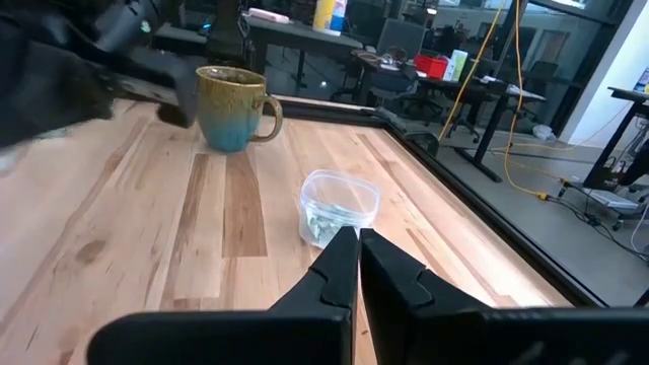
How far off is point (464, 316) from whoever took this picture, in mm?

40

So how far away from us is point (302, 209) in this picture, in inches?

13.5

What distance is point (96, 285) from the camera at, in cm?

25.8

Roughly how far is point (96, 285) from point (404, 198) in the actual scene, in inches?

15.3

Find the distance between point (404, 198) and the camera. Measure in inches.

19.6

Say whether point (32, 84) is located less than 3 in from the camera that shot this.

Nope

